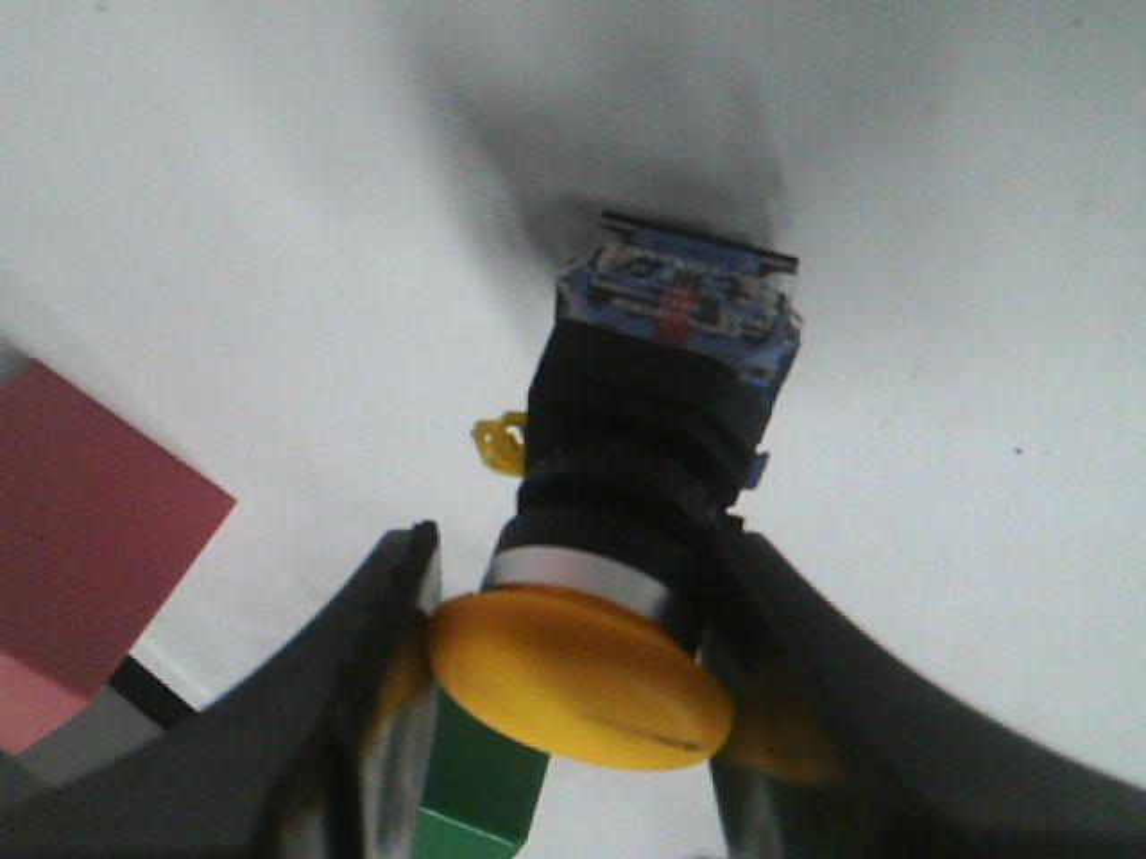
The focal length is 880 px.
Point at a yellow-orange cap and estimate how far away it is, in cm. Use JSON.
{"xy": [566, 671], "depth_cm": 9.4}
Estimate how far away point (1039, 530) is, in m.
0.17
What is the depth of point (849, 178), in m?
0.13
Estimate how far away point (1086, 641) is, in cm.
18.3
